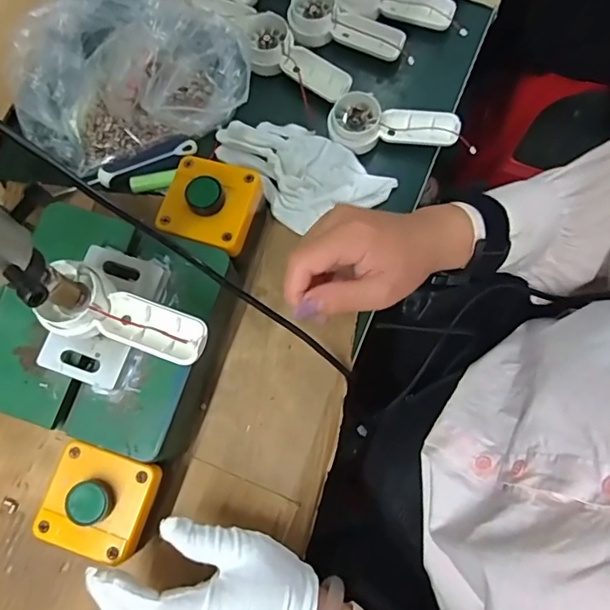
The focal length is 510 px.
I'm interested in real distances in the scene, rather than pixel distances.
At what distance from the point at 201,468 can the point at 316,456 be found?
3.61 inches

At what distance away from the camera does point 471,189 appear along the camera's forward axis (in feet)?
3.70

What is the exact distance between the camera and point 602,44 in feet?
2.45

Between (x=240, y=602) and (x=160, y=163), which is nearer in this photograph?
(x=240, y=602)

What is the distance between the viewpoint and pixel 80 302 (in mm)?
317

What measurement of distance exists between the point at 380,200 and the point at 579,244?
0.16 meters

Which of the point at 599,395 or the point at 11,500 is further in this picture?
the point at 11,500

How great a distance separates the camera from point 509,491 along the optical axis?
0.32 meters

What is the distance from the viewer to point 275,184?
454 millimetres

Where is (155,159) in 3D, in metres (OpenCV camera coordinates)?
(-0.132, -0.128, 0.453)

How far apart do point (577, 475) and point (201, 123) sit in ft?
1.21

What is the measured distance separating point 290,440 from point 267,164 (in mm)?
240

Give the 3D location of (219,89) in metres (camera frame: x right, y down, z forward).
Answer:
(-0.078, -0.195, 0.470)

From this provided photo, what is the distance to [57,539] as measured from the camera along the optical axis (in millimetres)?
333

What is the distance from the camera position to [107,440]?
352 mm

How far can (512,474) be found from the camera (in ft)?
1.07

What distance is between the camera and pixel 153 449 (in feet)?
1.15

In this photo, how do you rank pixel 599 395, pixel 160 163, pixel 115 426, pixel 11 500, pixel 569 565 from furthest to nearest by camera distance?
pixel 160 163, pixel 11 500, pixel 115 426, pixel 599 395, pixel 569 565

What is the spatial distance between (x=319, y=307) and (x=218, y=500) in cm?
18.3

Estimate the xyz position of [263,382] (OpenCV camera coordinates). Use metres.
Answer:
(-0.034, 0.064, 0.419)

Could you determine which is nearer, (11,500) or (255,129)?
(11,500)

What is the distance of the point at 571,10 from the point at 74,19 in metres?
0.64

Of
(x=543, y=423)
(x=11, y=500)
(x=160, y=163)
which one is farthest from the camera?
(x=160, y=163)
